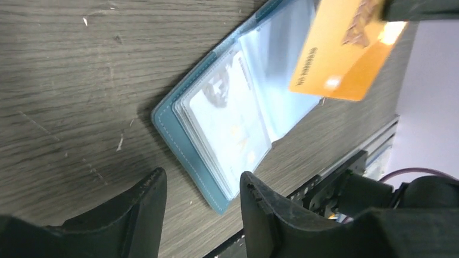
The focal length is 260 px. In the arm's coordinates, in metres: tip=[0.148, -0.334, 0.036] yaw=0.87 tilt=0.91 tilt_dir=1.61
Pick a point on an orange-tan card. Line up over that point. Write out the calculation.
Orange-tan card: at (350, 40)
Where the gripper would land: (189, 169)
Gap right in the image ≈ 0.079 m
Gap up in the image ≈ 0.075 m
Image right, in the arm's axes = (cos(yaw), sin(yaw)) = (cos(0.87), sin(0.87)) = (0.645, 0.764)
Image up, in the arm's axes = (-sin(yaw), cos(yaw)) = (-0.764, 0.645)
Move = gap right × image right + gap up × image up = 0.079 × (0.645, 0.764) + 0.075 × (-0.764, 0.645) = (-0.006, 0.109) m
New position = tip + move = (0.148, -0.334) + (-0.006, 0.109) = (0.142, -0.225) m
Length of the move = √((-0.006)² + 0.109²) = 0.109 m
Lined up before moving (within 0.02 m)? 0.109 ≥ 0.02, so no
